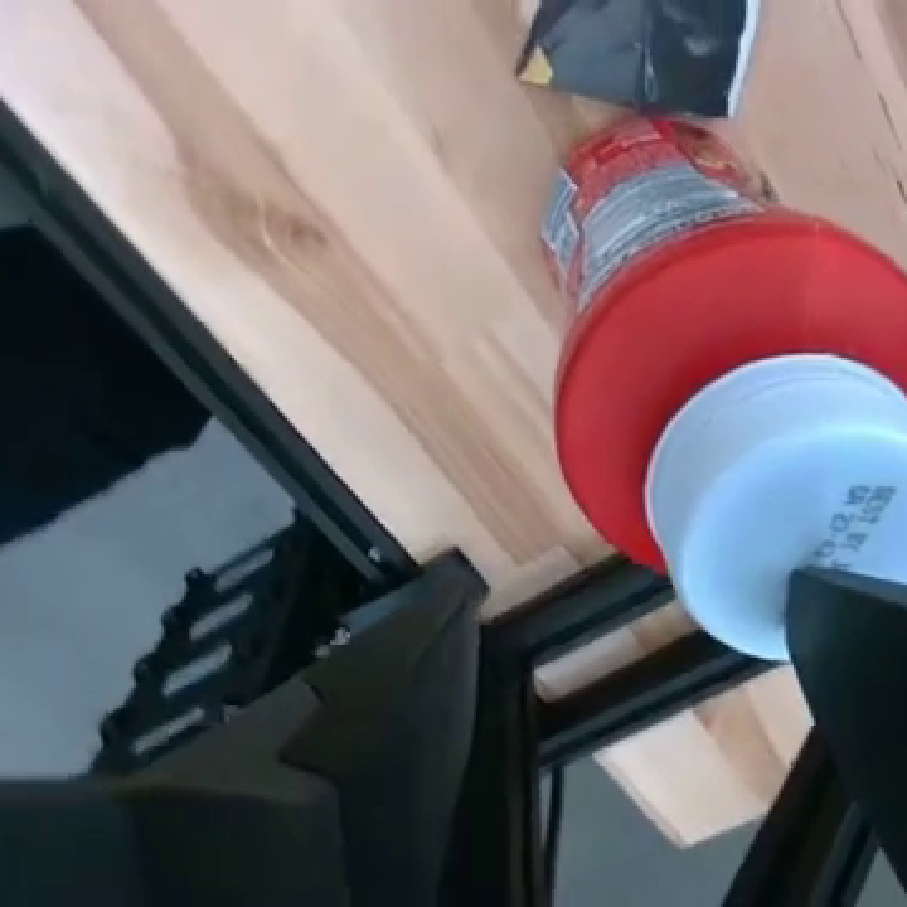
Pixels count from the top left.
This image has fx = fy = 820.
- If this image were split down the middle into two tiles, which tile would lack the dark wrapper, right or left?
[a] left [b] right
- [a]
- Pulling the dark wrapper to centre it in the picture: is the leading edge its left or right side?
[a] right [b] left
- [b]
- Judging sizes from this photo as if everything were the same distance away, would you underestimate or overestimate the size of the dark wrapper relative to the white cap @ column 764, row 401?
[a] overestimate [b] underestimate
- [b]
- If an object sitting exactly at the photo's centre swapped places with the white cap @ column 764, row 401, which way would that object move, right or left?
[a] right [b] left
- [a]
